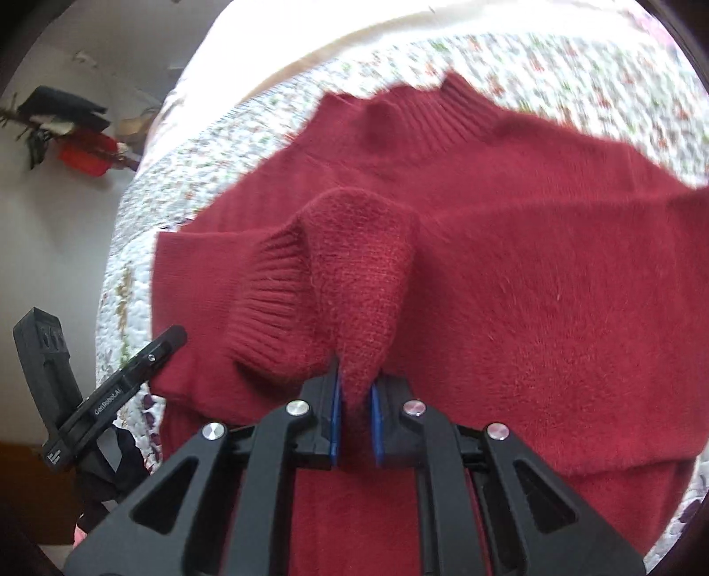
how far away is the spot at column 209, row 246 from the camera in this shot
21.1 centimeters
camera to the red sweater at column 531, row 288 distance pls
10.9 centimeters
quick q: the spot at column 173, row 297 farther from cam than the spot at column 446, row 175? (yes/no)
Yes
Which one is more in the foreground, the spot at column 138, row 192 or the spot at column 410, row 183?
The spot at column 410, row 183
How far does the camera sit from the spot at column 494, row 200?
12.8 centimeters
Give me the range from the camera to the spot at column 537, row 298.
10.7 centimeters
